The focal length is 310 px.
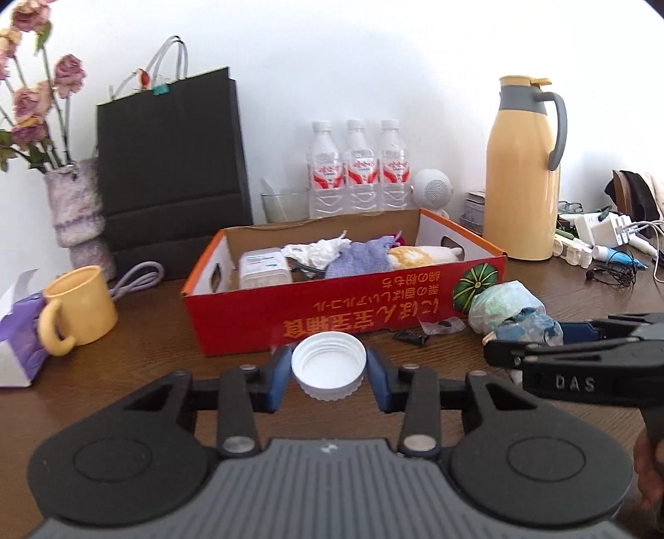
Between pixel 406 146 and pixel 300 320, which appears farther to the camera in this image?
pixel 406 146

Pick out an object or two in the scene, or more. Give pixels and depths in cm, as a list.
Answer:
- vase (79, 220): 41.1 cm
- white bottle cap (329, 365): 14.3 cm
- yellow mug (79, 307): 29.0 cm
- red cardboard box (332, 315): 28.6 cm
- yellow jug (525, 174): 40.3 cm
- black clip (411, 335): 29.2 cm

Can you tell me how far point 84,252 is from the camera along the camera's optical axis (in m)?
0.44

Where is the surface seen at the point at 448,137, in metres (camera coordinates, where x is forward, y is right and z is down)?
(0.573, 0.248, -0.297)

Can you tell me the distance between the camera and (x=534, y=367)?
13.0 cm

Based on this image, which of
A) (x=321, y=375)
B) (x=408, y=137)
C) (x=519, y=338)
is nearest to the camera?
(x=321, y=375)

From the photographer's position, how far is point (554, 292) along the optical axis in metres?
0.35

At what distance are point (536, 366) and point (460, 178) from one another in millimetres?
579

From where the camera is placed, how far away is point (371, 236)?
0.50m

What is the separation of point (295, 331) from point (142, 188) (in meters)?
0.36

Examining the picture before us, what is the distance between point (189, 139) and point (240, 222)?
15.9cm

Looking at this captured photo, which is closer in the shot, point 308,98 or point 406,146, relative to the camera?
point 308,98

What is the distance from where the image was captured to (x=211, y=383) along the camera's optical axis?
0.10 metres

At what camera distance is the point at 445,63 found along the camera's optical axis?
19.81 inches

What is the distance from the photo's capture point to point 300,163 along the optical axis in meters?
0.56

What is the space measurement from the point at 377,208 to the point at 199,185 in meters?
0.31

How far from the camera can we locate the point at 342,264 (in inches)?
15.52

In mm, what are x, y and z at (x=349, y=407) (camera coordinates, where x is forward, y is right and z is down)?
(224, 14, 100)
